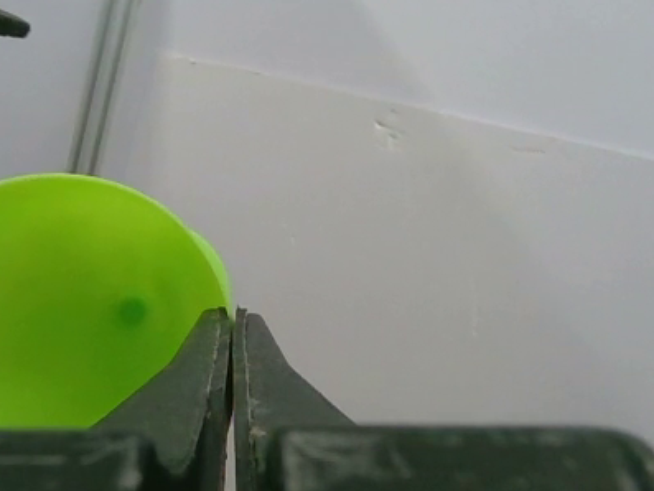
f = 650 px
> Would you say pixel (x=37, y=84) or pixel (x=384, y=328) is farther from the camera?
pixel (x=37, y=84)
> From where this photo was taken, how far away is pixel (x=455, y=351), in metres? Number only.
0.555
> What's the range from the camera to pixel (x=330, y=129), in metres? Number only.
0.619
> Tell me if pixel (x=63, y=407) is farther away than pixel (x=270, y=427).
yep
